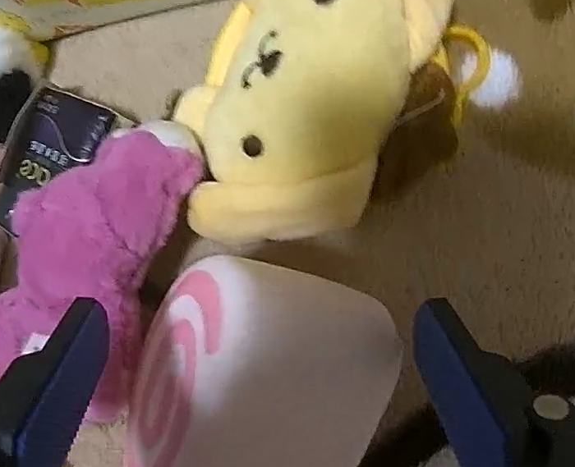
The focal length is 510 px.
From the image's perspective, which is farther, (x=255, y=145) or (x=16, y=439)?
(x=255, y=145)

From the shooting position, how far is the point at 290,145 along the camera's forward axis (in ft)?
0.45

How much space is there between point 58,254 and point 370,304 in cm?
9.0

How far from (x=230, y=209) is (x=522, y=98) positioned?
102mm

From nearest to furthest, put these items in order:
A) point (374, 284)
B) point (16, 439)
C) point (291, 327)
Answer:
point (16, 439), point (291, 327), point (374, 284)

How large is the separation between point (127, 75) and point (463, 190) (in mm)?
148

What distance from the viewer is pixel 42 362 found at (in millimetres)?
83

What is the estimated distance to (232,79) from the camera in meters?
0.14

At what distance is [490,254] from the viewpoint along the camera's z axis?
0.487 ft

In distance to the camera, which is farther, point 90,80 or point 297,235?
point 90,80

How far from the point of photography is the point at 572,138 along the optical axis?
144 millimetres

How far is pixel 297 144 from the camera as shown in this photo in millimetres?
136

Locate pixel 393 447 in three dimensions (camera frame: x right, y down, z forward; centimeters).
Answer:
(3.4, 6.8, 14.8)

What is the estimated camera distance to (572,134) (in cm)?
14.4

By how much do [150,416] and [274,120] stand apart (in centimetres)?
8.5

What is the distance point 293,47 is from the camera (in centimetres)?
13.2

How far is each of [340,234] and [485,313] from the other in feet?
0.17

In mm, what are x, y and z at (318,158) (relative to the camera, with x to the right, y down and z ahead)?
(8, -20, 137)

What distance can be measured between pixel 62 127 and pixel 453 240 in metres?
0.15

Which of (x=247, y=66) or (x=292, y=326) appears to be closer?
(x=292, y=326)

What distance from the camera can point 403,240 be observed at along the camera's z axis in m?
0.16

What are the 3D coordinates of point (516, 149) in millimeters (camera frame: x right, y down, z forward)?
(74, -25, 150)

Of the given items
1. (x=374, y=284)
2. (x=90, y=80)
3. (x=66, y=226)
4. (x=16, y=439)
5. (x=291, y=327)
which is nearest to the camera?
(x=16, y=439)
